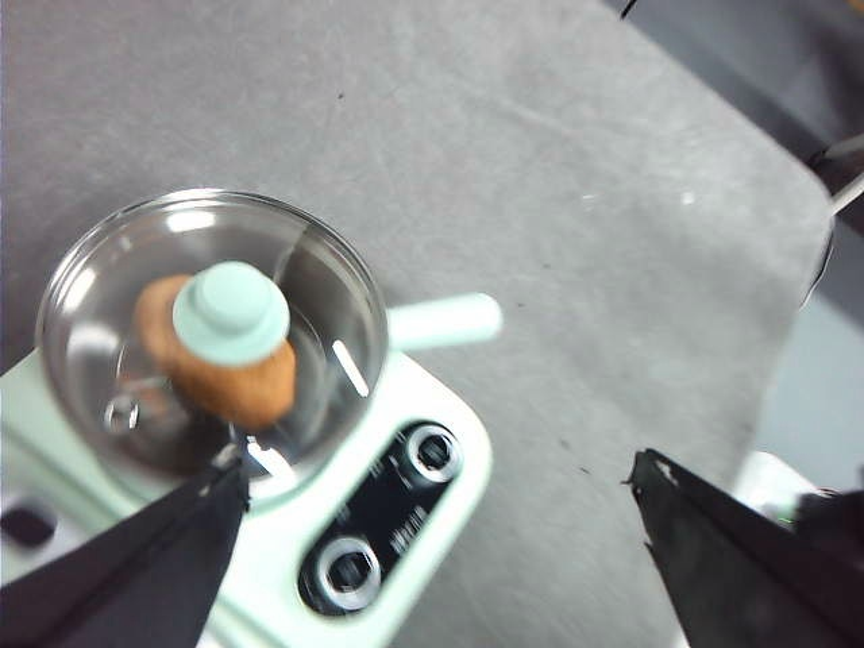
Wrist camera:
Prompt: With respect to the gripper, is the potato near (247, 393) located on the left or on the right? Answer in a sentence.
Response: The side of the gripper that the potato near (247, 393) is on is the left.

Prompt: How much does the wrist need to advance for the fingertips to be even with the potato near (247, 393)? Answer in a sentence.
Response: The approach depth from the fingertips to the potato near (247, 393) is about 14.8 centimeters.

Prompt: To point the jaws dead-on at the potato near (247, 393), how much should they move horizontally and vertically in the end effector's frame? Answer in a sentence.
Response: The alignment correction needed for the potato near (247, 393) in the tool frame is 9.0 centimeters to the left and 5.8 centimeters down.

